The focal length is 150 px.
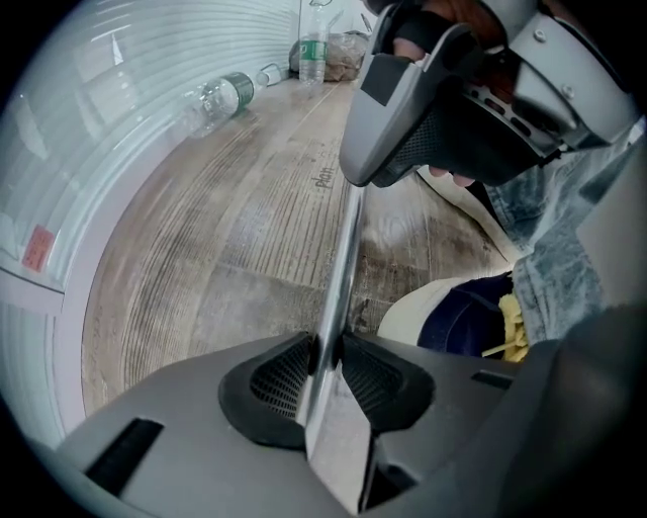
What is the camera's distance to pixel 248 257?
11.9cm

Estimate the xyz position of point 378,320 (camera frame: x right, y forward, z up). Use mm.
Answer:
(42, 112, -49)

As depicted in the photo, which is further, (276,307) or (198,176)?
(198,176)

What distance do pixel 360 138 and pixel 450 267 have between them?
0.155 meters

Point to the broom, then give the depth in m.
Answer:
[343,263], 0.118 m

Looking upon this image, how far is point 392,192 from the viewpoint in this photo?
6.58 inches

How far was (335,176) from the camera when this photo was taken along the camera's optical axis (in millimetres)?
165

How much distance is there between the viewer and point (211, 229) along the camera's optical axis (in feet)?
0.407

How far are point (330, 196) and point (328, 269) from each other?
0.079 metres

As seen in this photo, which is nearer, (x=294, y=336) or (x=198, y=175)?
(x=294, y=336)

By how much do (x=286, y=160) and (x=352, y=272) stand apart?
0.518 feet

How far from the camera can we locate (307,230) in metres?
0.134

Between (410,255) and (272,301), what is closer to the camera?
(272,301)

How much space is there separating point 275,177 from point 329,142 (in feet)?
0.357

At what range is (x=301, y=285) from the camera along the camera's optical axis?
0.380 ft

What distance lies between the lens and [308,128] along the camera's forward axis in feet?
0.675

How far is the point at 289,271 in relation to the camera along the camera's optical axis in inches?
4.67

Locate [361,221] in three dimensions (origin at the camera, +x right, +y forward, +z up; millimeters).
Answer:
(34, 138, 35)
